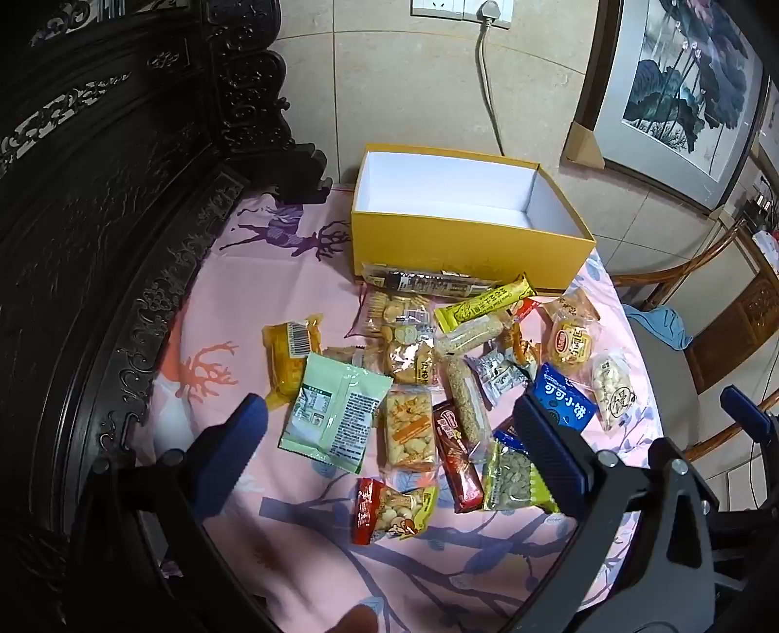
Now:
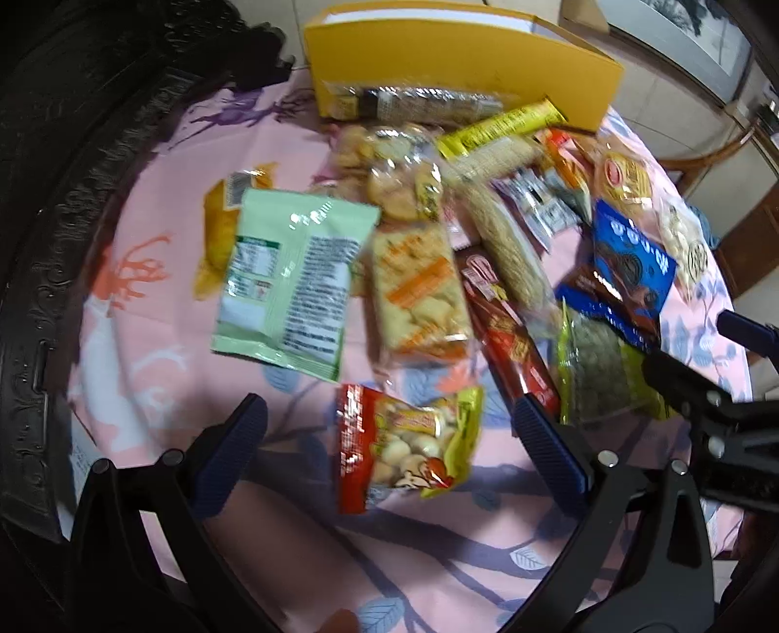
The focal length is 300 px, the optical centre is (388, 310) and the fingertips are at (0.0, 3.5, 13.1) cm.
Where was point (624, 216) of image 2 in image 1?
[562, 374]
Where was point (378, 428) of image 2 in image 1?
[380, 502]
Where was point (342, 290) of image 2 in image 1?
[367, 428]
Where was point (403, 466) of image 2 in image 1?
[392, 522]
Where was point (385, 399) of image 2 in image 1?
[386, 487]
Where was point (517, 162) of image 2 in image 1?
[488, 337]
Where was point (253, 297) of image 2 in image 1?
[312, 422]
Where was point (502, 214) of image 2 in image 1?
[467, 386]
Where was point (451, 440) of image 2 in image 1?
[418, 511]
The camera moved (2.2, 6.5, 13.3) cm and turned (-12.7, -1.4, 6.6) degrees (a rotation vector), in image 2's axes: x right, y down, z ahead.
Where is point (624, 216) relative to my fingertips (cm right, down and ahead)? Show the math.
In image 1: (562, 374)
Lens distortion: too large to triangulate
Depth by eye ≈ 19.2 cm
Right of the camera ≈ 20.7 cm
Down from the camera ≈ -8.2 cm
Offset = (right, down, depth) − fingertips = (20.7, -8.2, 19.2) − (0.0, 3.5, 13.1) = (20.7, -11.7, 6.1) cm
Between the fingers? no
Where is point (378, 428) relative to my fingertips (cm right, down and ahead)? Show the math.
In image 1: (380, 502)
Lens distortion: too large to triangulate
Depth by eye ≈ 14.1 cm
Right of the camera ≈ -0.5 cm
Down from the camera ≈ 5.9 cm
Offset = (right, down, depth) − fingertips = (-0.5, 5.9, 14.1) − (0.0, 3.5, 13.1) = (-0.5, 2.4, 1.0) cm
Between the fingers? no
